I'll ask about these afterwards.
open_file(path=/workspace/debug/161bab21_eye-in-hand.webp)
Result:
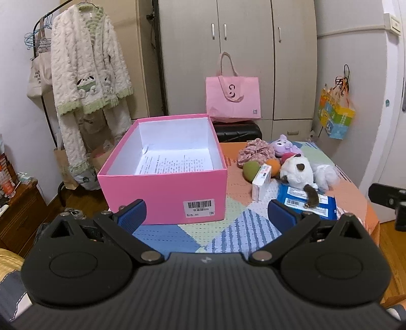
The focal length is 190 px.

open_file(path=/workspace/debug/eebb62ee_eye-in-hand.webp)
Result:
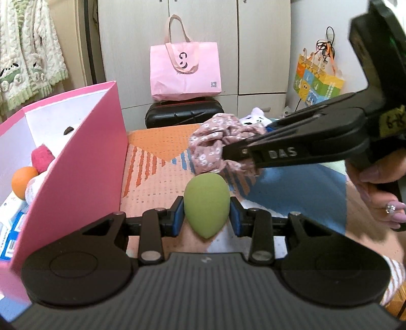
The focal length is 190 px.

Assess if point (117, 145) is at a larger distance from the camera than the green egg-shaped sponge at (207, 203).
yep
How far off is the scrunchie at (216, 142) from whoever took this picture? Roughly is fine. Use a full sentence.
Judging by eye, the scrunchie at (216, 142) is 199 mm from the camera.
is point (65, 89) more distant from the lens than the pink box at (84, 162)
yep
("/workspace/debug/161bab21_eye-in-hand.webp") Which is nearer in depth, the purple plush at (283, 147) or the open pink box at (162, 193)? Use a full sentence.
Between the purple plush at (283, 147) and the open pink box at (162, 193), the one closer to the camera is the open pink box.
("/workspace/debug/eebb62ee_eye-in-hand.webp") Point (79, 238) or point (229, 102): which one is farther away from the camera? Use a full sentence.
Of point (79, 238) and point (229, 102), the more remote from the camera is point (229, 102).
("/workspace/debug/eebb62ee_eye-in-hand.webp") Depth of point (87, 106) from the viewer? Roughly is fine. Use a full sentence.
In camera coordinates, point (87, 106) has a depth of 258 mm.
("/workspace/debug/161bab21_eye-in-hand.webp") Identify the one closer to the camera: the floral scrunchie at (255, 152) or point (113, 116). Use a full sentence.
The nearer to the camera, of the floral scrunchie at (255, 152) and point (113, 116), is the floral scrunchie at (255, 152).
